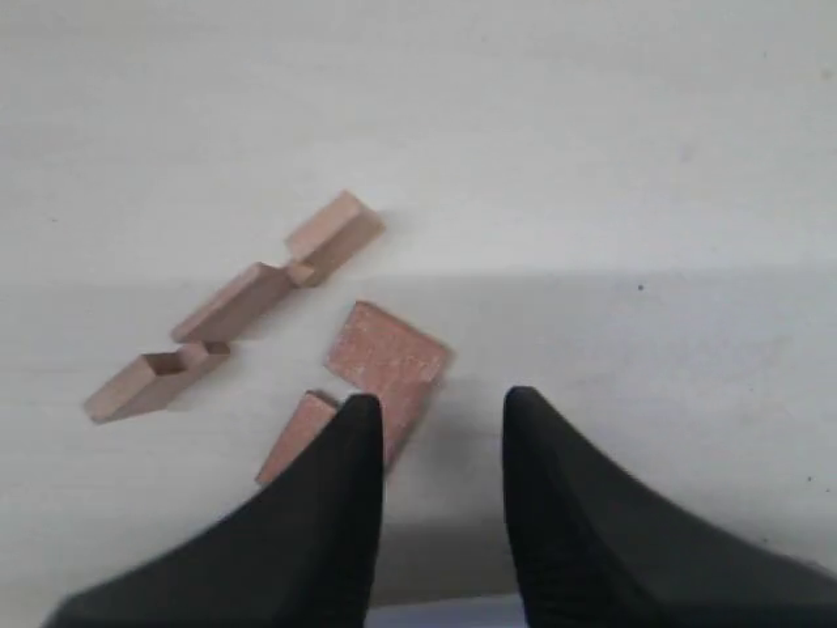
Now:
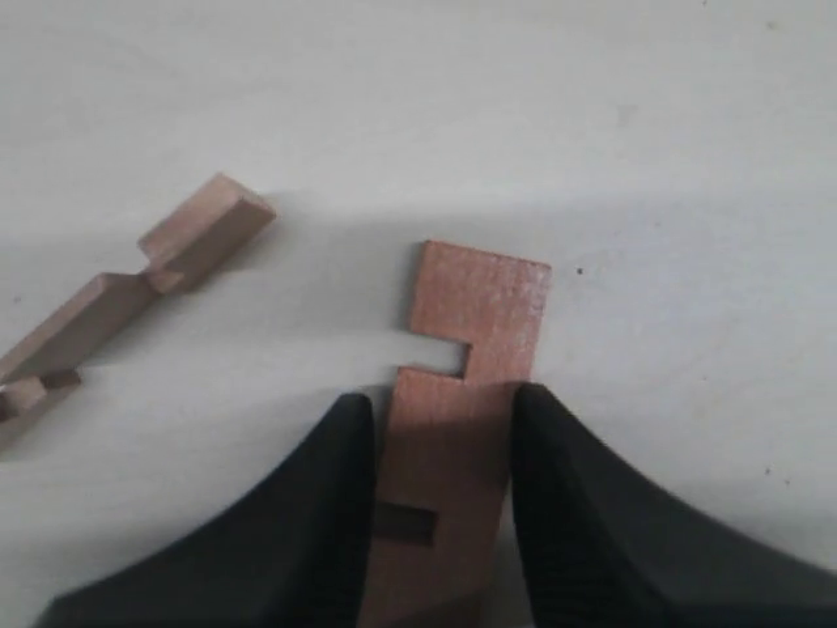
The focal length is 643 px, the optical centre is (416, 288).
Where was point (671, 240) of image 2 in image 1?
[725, 264]
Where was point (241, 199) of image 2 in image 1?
[360, 212]
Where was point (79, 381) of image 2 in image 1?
[229, 352]
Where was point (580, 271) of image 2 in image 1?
[640, 287]
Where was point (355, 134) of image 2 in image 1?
[453, 166]
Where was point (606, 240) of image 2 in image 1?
[665, 262]
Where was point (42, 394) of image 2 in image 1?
[205, 355]
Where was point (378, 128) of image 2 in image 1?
[472, 162]
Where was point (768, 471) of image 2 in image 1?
[810, 479]
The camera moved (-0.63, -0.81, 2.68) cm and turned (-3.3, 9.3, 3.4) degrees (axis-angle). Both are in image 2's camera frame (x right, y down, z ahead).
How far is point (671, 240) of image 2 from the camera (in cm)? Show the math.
Same point in image 1: (725, 264)
Lens distortion: small
With the camera's turn undone = (725, 264) rotated by (3.3, -9.3, -3.4) degrees = (603, 215)
Disparity in x = 603 − 671 = -68 px
Pixels from centre = 603 − 416 = 187 px
Depth = (focal length × move right − pixels from centre × move ahead) / disparity = (643 × (-0.63) − 187 × 2.68) / (-68) = (-405.09 − 501.16) / (-68) = -906.25 / (-68) = 13.3 cm
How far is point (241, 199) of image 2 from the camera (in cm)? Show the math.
Same point in image 1: (360, 212)
Lens distortion: small
With the camera's turn undone = (360, 212) rotated by (3.3, -9.3, -3.4) degrees = (246, 178)
Disparity in y = 178 − 199 = -21 px
Pixels from centre = 178 − 288 = -110 px
Depth = (focal length × move down − pixels from centre × move ahead) / disparity = (643 × (-0.81) − (-110) × 2.68) / (-21) = (-520.83 − (-294.8)) / (-21) = -226.03 / (-21) = 10.8 cm
